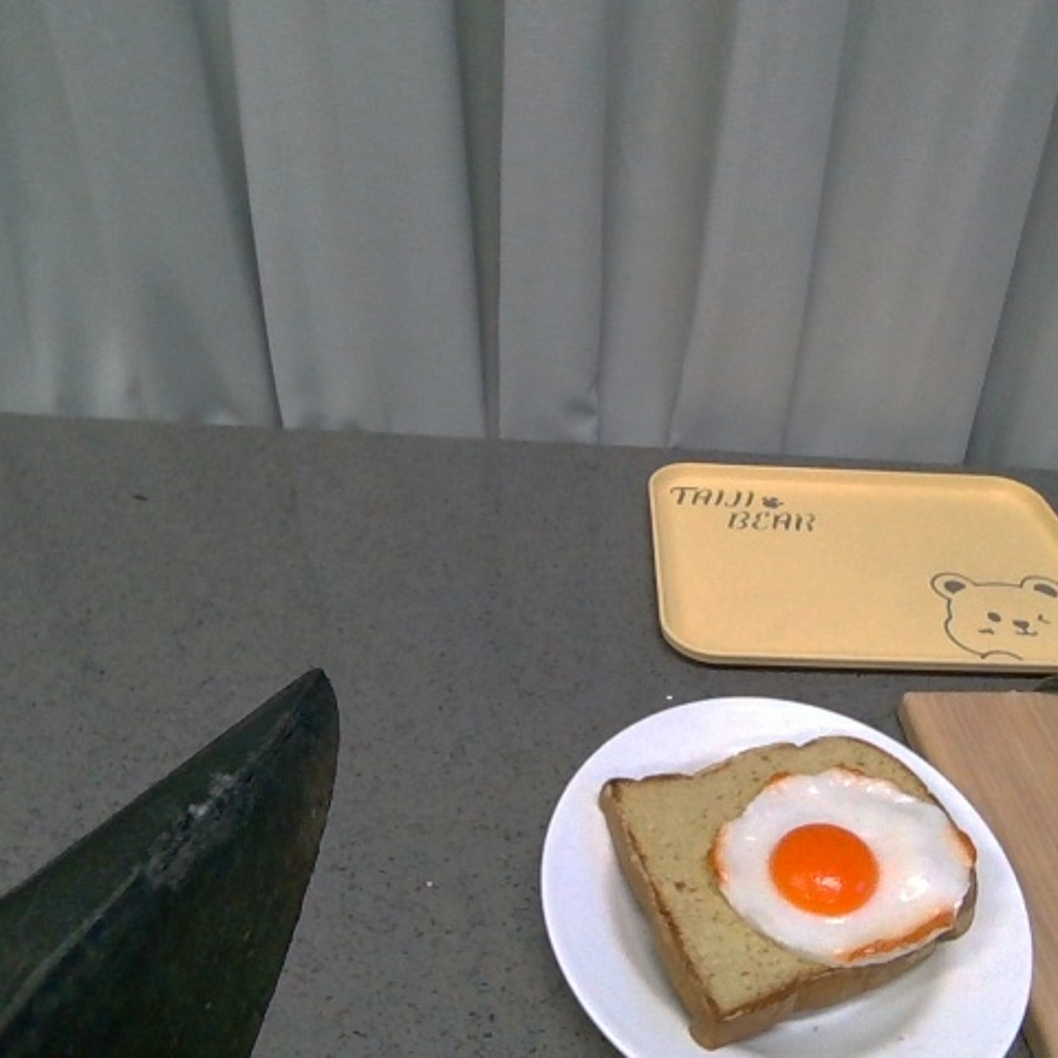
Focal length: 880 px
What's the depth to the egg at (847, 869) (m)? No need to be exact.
about 0.33 m
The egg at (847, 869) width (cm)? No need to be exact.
about 9 cm
